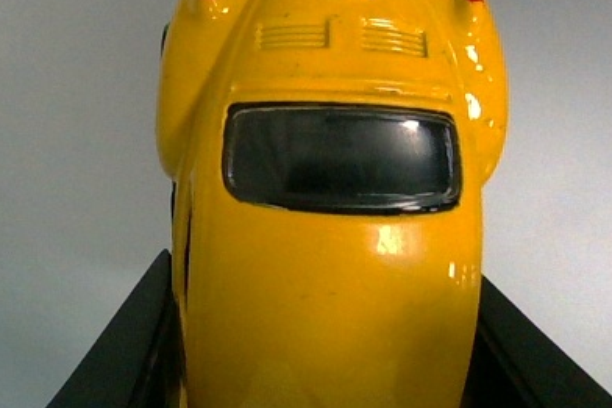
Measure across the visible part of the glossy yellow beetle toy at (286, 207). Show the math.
True size ~ 3.7 cm
Edge pixels: (172, 207), (483, 207)
Apparent size = 483 - 172 = 311 px
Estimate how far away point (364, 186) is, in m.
0.069
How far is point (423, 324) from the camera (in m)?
0.070
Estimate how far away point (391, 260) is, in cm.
6.8
